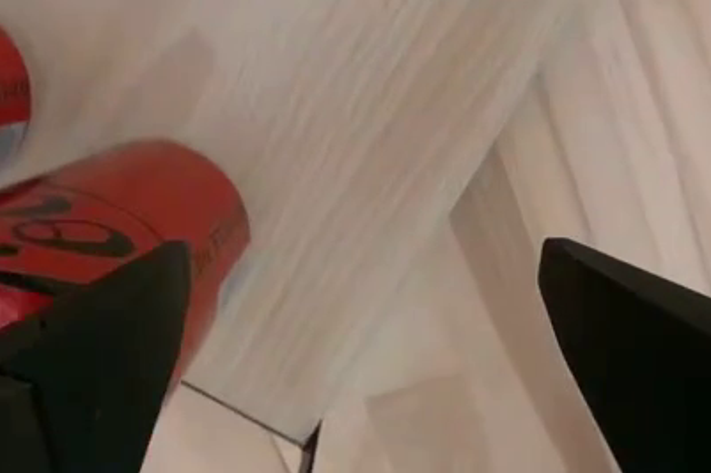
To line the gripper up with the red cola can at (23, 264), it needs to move 65 mm left.
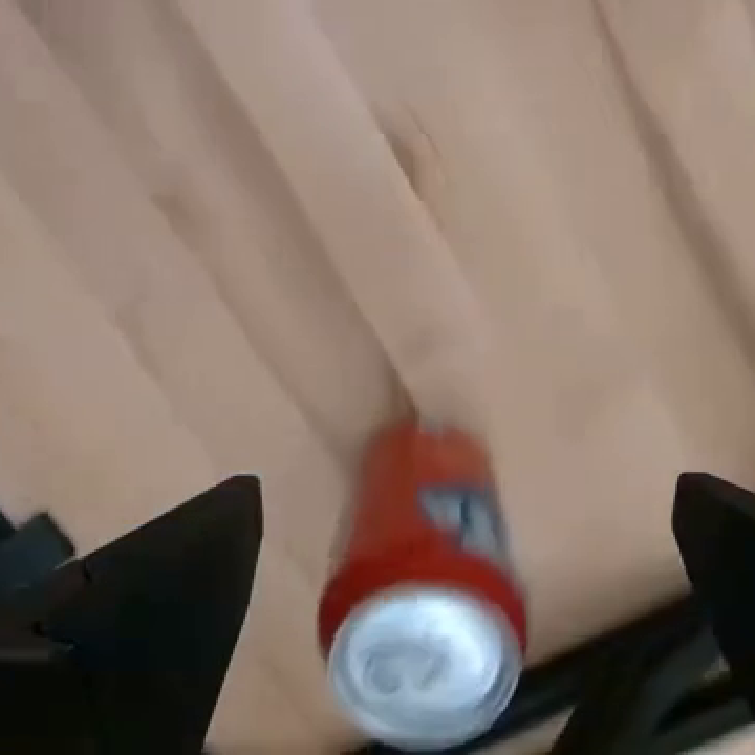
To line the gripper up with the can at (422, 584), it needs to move 8 mm left.
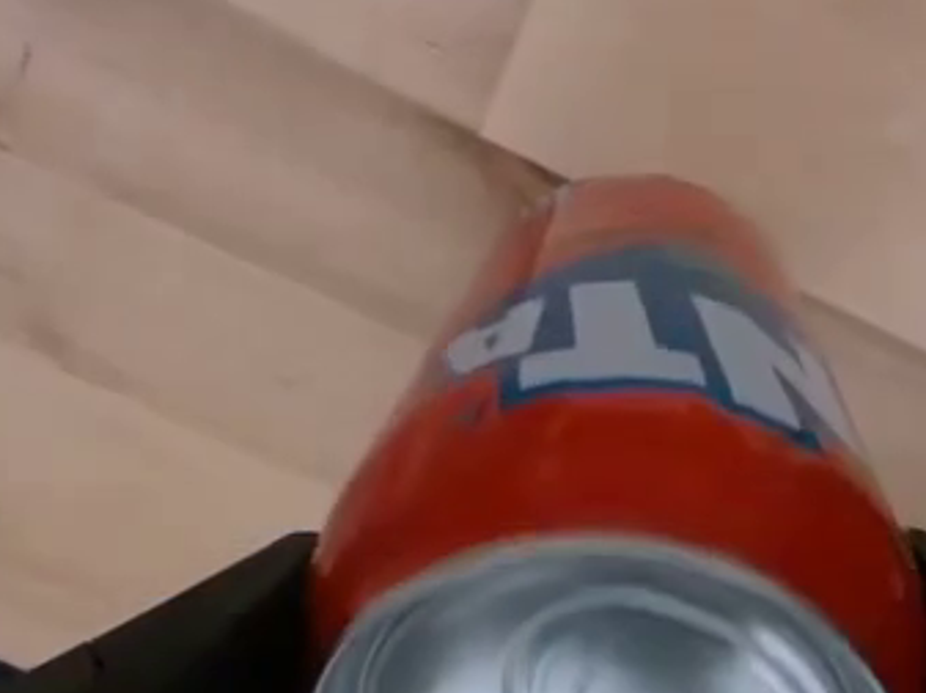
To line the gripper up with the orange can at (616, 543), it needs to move 3 mm left.
